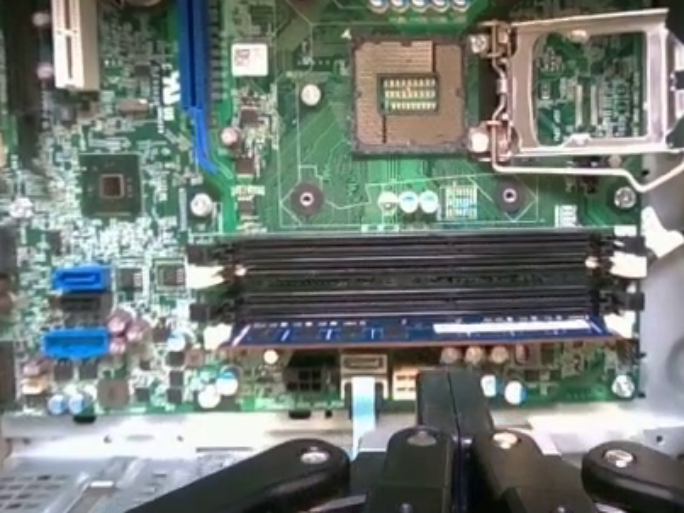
- From the camera's point of view, is the motherboard at (316, 135) more than 53 cm away? Answer yes or no.
- no
- Please report the distance between the lens and the ram at (416, 330). A rough figure will do.
- 23 cm
- From the camera, how far is the point at (586, 316)? A rough figure will do.
- 24 cm
- What distance separates the point at (4, 228) from the camera? A rough figure will do.
- 25 cm
- Determine the distance from the motherboard at (316, 135) to the ram at (416, 330). A rough figure will do.
- 8 cm
- Tell me the distance between the point at (554, 167) and the point at (586, 316). A rough figure will do.
- 6 cm
